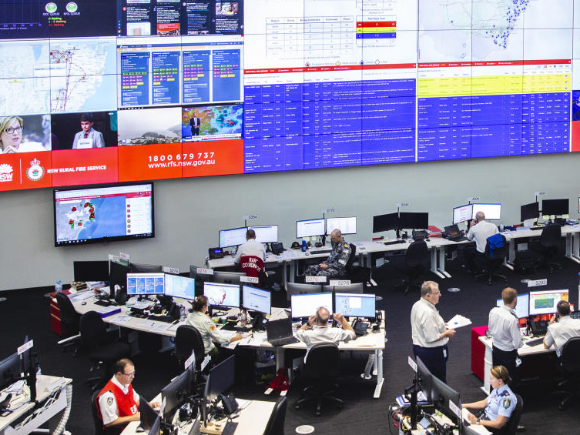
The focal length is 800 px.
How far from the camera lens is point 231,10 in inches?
443

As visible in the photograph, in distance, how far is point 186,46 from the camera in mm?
11168

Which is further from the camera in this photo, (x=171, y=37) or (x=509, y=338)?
(x=171, y=37)

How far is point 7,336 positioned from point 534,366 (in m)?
6.31

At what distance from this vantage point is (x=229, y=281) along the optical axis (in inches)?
367

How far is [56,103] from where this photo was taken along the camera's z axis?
424 inches

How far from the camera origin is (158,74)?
36.5ft

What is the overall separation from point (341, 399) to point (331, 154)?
192 inches

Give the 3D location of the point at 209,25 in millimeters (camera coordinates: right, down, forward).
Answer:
(-1127, -2697, 11200)

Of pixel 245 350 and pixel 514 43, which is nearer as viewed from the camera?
pixel 245 350

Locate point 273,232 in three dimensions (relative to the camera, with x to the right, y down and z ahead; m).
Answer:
(-0.25, 0.23, 11.68)

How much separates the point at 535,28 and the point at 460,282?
4.19m

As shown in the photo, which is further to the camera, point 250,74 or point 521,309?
point 250,74

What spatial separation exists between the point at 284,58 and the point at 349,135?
4.99 feet

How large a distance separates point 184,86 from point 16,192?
2.77 meters

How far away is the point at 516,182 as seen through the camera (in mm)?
13113

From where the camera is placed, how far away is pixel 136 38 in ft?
36.0

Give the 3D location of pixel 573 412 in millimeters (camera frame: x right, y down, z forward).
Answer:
(2739, 1884, 7734)

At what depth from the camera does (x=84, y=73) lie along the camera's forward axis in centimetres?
1082

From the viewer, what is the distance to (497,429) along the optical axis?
21.1 ft

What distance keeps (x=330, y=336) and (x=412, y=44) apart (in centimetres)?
567
